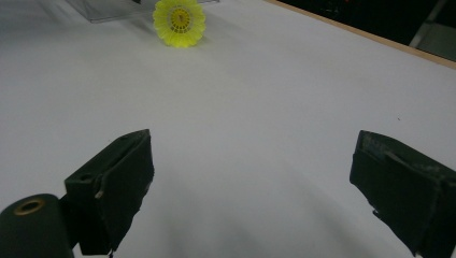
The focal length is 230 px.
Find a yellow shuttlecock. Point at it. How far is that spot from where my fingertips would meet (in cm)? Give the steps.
Where the fingertips would meet: pixel (246, 142), depth ≈ 11.2 cm
Yellow shuttlecock: pixel (180, 17), depth ≈ 28.9 cm
Forward = object depth - fingertip depth = 28.9 - 11.2 = 17.7 cm
Right of the fingertips ≈ -6.8 cm
Down from the fingertips ≈ -14.5 cm
Total distance = √(forward² + right² + down²) = √(17.7² + (-6.8)² + (-14.5)²) = 23.9 cm
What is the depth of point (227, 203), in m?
0.15
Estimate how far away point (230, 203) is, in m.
0.15
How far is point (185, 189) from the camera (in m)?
0.16
